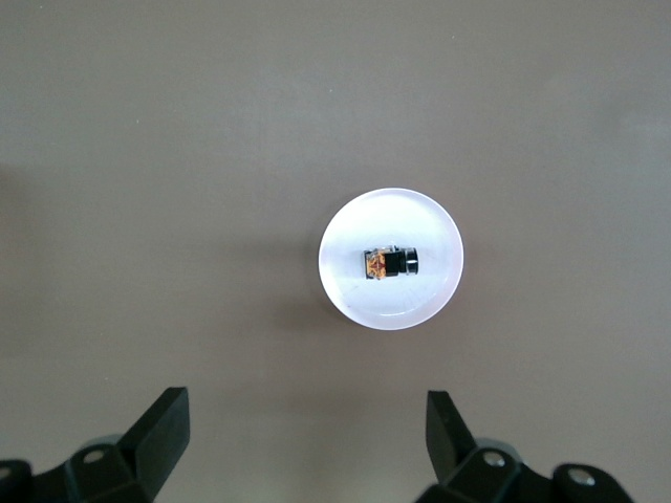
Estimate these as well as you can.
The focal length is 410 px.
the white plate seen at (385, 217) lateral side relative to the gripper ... Right.
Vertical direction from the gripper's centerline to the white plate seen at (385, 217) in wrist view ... Up.
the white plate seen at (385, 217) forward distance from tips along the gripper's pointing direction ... 36.2 cm.
